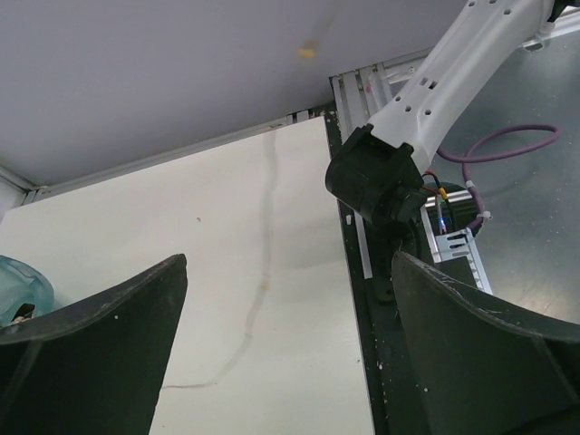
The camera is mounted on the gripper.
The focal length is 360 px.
What distance is there between the spot at column 501, row 364 and the spot at column 241, row 217 in m? Digits only.
0.485
How far off is the spot at column 237, row 362 from whoever took this picture in m? Digits only.
0.426
If you stretched a string from the spot at column 191, row 328 straight to the spot at column 553, row 264, how long would it be in m? Digits only.
0.432
Given the spot at column 553, row 264 and the spot at column 519, row 24, return the one closer to the camera.
spot at column 519, row 24
What's the depth to the spot at column 241, row 217 in m? Digits only.
0.541
the depth at the spot at column 398, row 21 in m? Digits only.
0.542
Depth estimate for the spot at column 191, row 328, please. Report lengths in m. Digits only.
0.470
